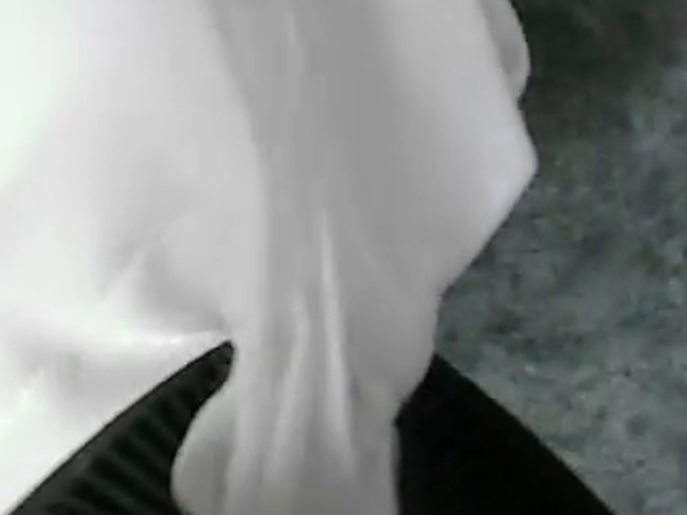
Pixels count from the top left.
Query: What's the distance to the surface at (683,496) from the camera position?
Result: 0.165 metres
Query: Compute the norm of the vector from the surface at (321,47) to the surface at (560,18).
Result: 0.029 metres
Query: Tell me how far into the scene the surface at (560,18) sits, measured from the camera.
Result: 0.115 metres
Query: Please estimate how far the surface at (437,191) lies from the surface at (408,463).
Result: 0.035 metres
